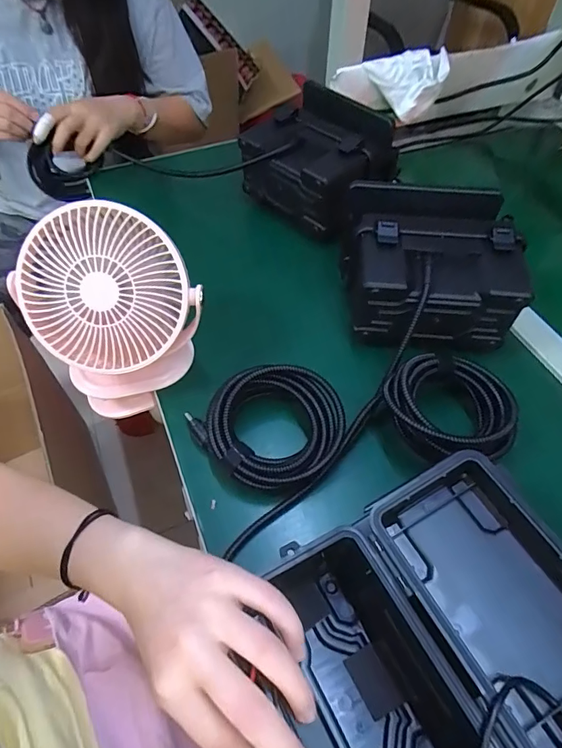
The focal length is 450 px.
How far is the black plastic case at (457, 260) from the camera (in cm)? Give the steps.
Edges: (340, 268), (527, 268)
True span ≈ 20.3 cm
Span in pixels = 527 - 340 = 187 px
Depth = focal length · true span / span in pixels = 450 · 20.3 / 187 = 48.9 cm
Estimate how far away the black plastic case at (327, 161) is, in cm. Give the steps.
Edges: (367, 107), (268, 207)
True span ≈ 19.6 cm
Span in pixels = √((367 - 268)² + (207 - 107)²) = 141 px
Depth = focal length · true span / span in pixels = 450 · 19.6 / 141 = 62.6 cm
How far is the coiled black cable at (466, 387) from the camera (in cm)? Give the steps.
Edges: (386, 406), (517, 406)
True span ≈ 12.2 cm
Span in pixels = 517 - 386 = 131 px
Depth = focal length · true span / span in pixels = 450 · 12.2 / 131 = 41.9 cm
